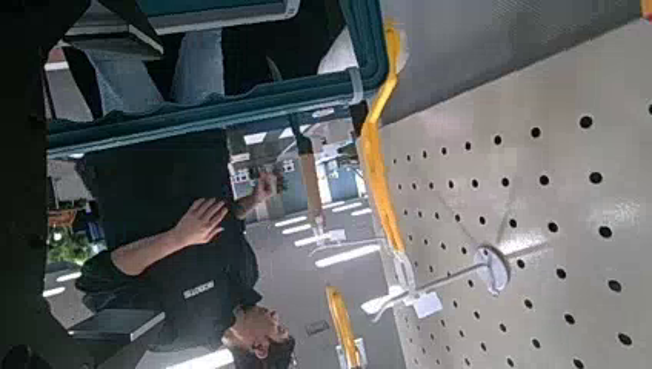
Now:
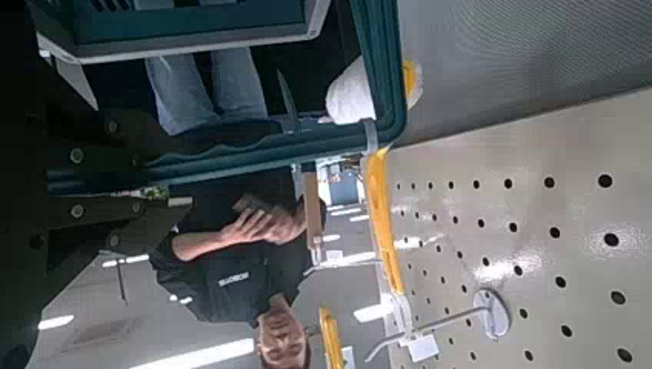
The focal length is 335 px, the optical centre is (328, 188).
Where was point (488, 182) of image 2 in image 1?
[478, 142]
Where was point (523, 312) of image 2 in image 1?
[520, 263]
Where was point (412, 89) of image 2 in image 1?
[398, 55]
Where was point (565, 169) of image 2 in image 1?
[549, 117]
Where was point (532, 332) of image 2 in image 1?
[530, 281]
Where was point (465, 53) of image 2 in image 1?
[449, 22]
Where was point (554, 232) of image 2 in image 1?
[543, 180]
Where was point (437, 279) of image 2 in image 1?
[438, 245]
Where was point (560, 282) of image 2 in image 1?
[552, 227]
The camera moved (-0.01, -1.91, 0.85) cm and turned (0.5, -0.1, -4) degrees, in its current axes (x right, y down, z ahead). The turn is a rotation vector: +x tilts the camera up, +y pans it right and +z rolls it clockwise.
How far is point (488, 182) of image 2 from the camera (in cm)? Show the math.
Same point in image 1: (478, 142)
Lens distortion: small
With the camera's turn undone = (478, 142) rotated by (-0.5, 0.1, 4) degrees = (481, 156)
Shift in y = 156 − 182 = -26 px
Pixels from centre = 156 − 188 = -32 px
Depth = (focal length × move down − pixels from centre × move ahead) ÷ shift = (335 × (-1.91) − (-32) × 0.85) ÷ (-26) = (-639.85 − (-27.2)) ÷ (-26) = -612.65 ÷ (-26) = 23.6 cm
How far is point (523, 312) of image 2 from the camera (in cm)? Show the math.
Same point in image 1: (520, 263)
Lens distortion: small
With the camera's turn undone = (520, 263) rotated by (-0.5, 0.1, 4) degrees = (515, 279)
Shift in y = 279 − 312 = -33 px
Pixels from centre = 279 − 188 = 91 px
Depth = (focal length × move down − pixels from centre × move ahead) ÷ shift = (335 × (-1.91) − 91 × 0.85) ÷ (-33) = (-639.85 − 77.35) ÷ (-33) = -717.2 ÷ (-33) = 21.7 cm
